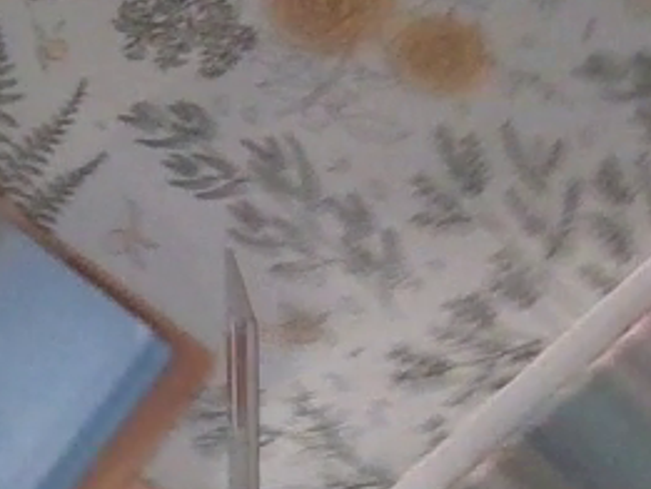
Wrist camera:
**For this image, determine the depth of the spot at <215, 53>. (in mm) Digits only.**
321

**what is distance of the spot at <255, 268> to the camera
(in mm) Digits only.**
295

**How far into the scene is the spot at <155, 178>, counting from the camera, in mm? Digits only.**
308

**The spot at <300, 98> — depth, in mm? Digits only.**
313

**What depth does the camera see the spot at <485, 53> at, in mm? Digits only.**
314

